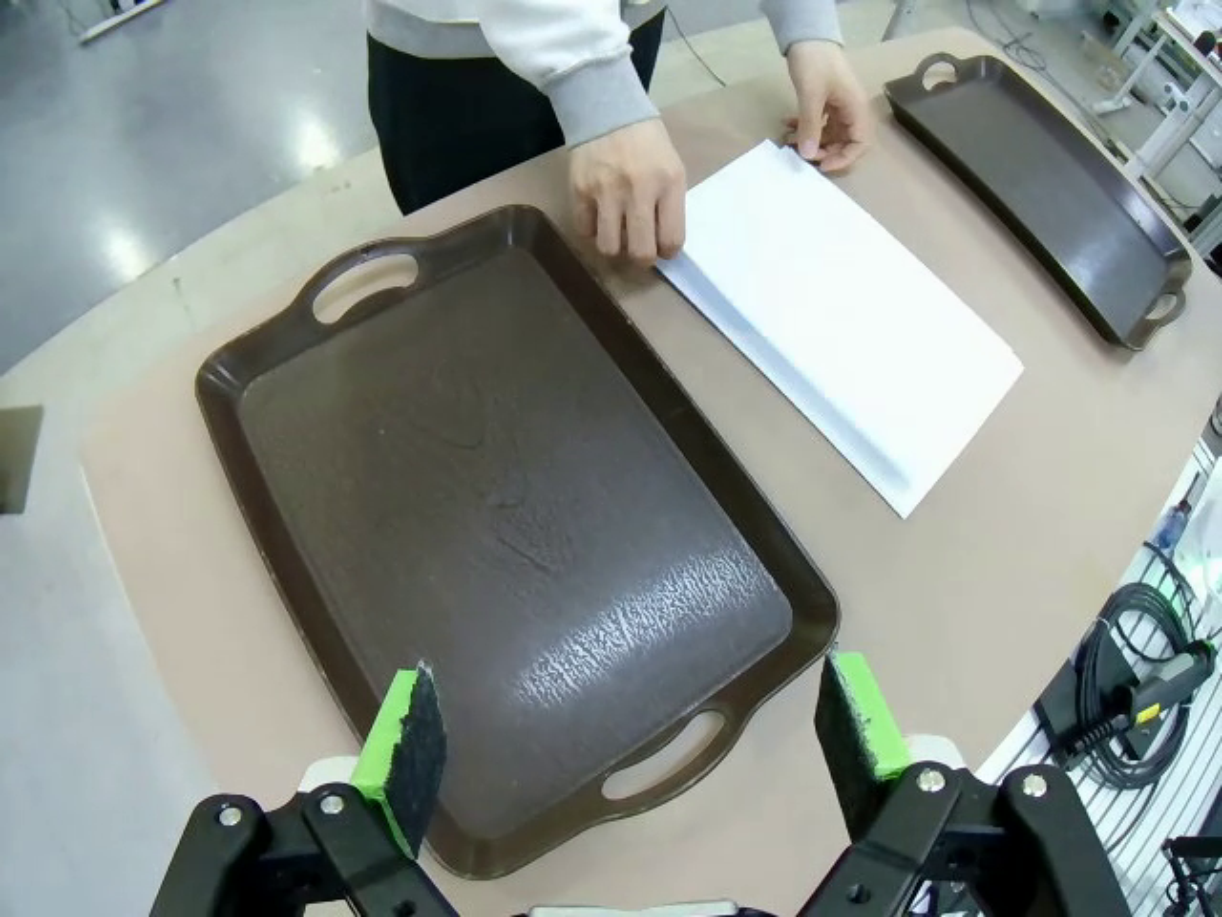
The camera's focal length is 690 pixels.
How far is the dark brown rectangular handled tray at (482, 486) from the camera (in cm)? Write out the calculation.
Actual span ≈ 28.8 cm
Edge pixels: (314, 654), (689, 404)
Span in pixels = √((689 - 314)² + (654 - 404)²) = 451 px
Depth = focal length · actual span / span in pixels = 690 · 28.8 / 451 = 44.1 cm
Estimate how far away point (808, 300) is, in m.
0.530
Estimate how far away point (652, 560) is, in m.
0.438
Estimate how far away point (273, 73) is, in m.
1.848
